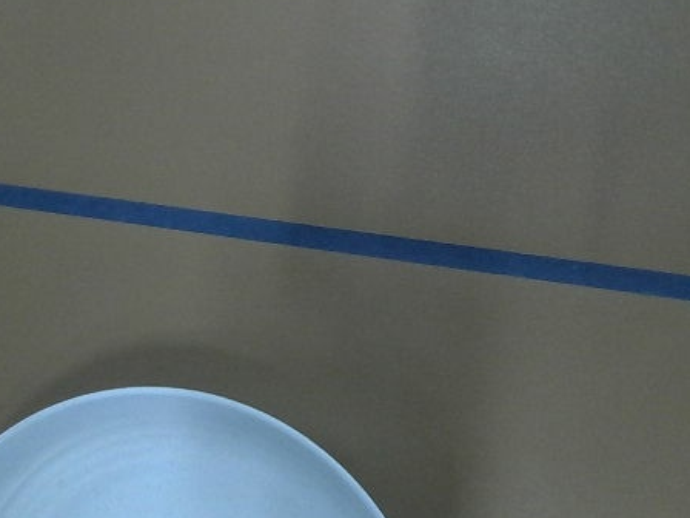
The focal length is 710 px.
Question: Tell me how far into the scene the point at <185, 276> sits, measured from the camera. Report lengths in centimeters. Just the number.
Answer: 31.0

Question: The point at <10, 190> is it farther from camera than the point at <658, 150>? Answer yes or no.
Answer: yes

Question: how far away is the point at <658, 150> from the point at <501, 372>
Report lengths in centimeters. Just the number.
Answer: 10.8

